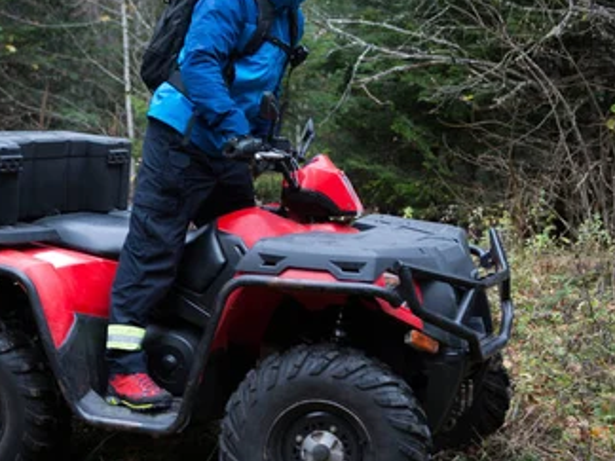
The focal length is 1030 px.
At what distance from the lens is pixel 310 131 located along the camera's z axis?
459 cm

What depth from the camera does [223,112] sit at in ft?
13.4

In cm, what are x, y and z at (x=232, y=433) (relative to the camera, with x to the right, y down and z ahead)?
(-29, 78, 396)

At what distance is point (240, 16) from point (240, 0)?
0.06m

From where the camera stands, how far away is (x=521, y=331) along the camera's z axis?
6.51m

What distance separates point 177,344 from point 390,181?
6.44 metres

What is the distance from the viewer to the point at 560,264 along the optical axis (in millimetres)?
7950

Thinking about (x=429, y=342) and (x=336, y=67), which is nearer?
(x=429, y=342)

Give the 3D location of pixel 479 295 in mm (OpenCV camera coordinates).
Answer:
(719, 271, 4379)

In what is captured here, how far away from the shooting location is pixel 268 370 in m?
3.95

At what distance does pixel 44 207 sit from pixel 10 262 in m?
0.50

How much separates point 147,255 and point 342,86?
6627 mm

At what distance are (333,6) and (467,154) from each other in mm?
2216

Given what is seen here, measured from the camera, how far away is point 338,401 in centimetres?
383

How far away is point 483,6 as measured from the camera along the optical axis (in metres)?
9.32

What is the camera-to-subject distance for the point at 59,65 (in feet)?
54.8

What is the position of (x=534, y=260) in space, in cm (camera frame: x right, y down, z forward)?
(175, 24, 812)

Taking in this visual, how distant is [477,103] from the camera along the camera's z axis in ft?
32.2

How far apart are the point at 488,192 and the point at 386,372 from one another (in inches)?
252

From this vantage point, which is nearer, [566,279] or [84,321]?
[84,321]

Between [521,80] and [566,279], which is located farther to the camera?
[521,80]

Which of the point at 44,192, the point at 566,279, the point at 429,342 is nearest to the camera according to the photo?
the point at 429,342

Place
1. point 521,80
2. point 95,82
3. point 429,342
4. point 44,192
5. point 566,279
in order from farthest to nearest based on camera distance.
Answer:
point 95,82 > point 521,80 > point 566,279 > point 44,192 > point 429,342
